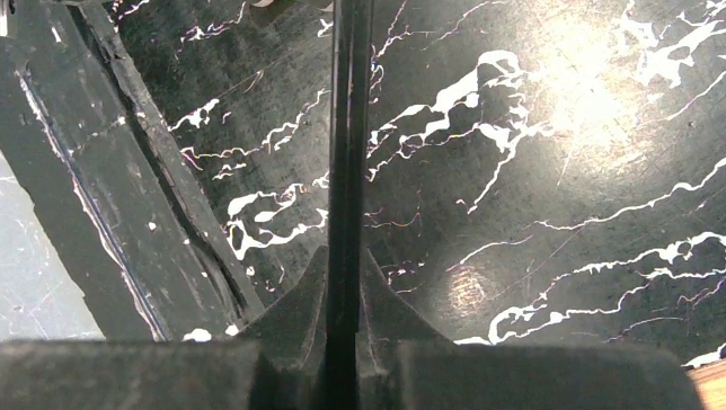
nearer to lens (the spot at column 433, row 301 / the spot at column 688, row 156) = The spot at column 688, row 156
nearer to lens (the spot at column 675, row 50 / the spot at column 284, row 189) = The spot at column 675, row 50
nearer to lens (the spot at column 560, row 266 / the spot at column 156, row 207) = The spot at column 560, row 266
